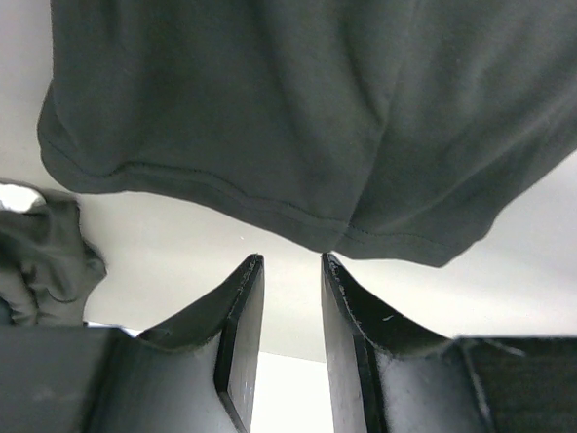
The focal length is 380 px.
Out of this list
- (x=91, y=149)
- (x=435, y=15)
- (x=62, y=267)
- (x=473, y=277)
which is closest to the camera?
(x=435, y=15)

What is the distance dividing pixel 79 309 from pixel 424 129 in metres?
0.26

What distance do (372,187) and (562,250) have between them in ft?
0.42

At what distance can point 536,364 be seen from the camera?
0.03 m

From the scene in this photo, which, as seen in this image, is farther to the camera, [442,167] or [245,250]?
[245,250]

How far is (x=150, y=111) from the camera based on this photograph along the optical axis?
0.470 ft

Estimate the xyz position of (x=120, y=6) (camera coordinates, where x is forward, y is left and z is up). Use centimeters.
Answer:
(11.9, 5.3, 6.6)

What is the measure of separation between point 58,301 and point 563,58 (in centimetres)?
26.6

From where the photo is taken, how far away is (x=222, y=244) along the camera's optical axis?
22.2 centimetres

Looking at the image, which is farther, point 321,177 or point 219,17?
point 321,177

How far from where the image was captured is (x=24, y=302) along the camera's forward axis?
220 millimetres

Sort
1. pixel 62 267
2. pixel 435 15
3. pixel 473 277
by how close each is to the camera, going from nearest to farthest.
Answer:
pixel 435 15
pixel 62 267
pixel 473 277

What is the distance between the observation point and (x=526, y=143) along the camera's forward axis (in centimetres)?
14.6

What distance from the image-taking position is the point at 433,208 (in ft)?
0.57

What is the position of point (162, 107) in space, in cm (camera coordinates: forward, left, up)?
(14.3, 4.8, 4.1)

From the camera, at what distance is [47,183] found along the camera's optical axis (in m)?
0.19

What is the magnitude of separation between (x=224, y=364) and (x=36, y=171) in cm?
16.9

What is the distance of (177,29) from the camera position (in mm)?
124

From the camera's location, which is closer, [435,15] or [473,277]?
[435,15]

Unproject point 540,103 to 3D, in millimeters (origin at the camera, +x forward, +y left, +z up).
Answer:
(134, -90, 40)

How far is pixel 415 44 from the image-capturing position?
0.409 feet

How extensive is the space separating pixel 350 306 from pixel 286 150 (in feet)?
0.25

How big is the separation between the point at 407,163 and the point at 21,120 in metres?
0.17
